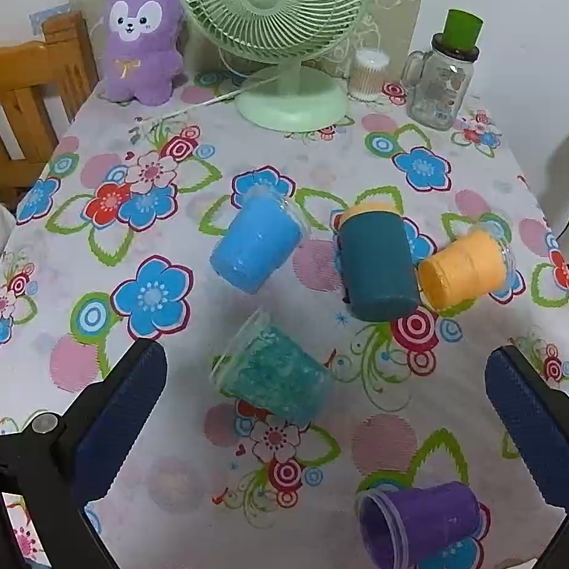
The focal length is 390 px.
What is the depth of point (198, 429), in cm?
27.9
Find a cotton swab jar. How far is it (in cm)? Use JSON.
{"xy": [366, 77], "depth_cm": 57.5}
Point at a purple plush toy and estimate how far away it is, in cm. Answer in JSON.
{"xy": [143, 60], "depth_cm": 48.5}
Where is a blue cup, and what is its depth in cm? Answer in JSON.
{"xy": [265, 233], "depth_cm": 34.4}
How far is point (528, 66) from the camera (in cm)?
63.5
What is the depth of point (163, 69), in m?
0.509
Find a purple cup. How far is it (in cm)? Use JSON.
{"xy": [408, 525], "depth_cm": 19.2}
